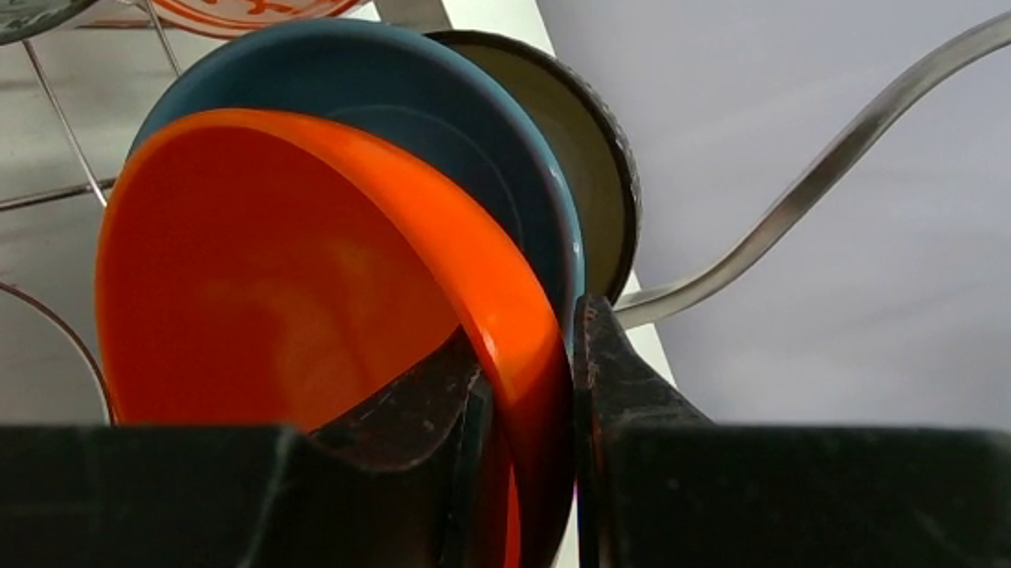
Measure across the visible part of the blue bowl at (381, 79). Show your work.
Real size ≈ 9.5 cm
Edges: (199, 61), (577, 220)
Size in the image = √((577 - 199)² + (220 - 61)²) = 410 px
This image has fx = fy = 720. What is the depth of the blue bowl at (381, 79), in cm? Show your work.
Depth = focal length · real size / size in the image = 720 · 9.5 / 410 = 16.7 cm
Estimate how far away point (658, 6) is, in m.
0.601
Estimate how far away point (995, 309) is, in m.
0.563
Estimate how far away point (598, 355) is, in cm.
10.5
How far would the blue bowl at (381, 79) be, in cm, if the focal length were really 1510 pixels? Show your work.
Depth = focal length · real size / size in the image = 1510 · 9.5 / 410 = 35.0 cm
